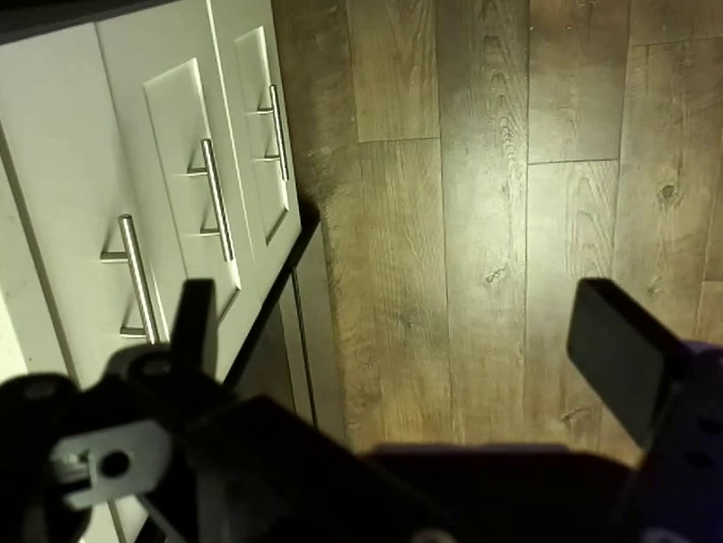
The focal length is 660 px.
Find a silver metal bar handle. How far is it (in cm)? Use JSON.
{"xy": [204, 143], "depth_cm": 75.2}
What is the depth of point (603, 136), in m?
1.178
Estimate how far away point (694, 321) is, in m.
1.290
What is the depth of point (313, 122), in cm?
129.9
